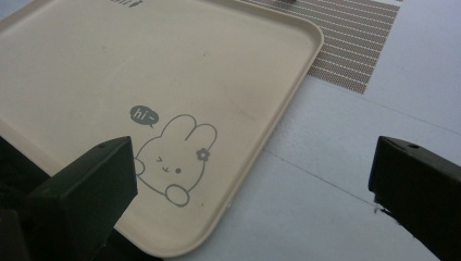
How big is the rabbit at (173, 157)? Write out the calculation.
True size ≈ 7.1 cm
Endpoints: (155, 191), (194, 119)
Size in pixels = √((194 − 155)² + (191 − 119)²) = 82 px
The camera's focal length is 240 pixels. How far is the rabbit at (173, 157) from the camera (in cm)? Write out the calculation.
Depth = focal length × true size / size in pixels = 240 × 7.1 / 82 = 20.8 cm
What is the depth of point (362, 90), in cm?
22.2
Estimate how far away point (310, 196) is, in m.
0.177
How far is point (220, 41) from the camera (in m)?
0.267
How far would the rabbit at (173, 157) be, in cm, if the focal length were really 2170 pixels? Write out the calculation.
Depth = focal length × true size / size in pixels = 2170 × 7.1 / 82 = 187.9 cm
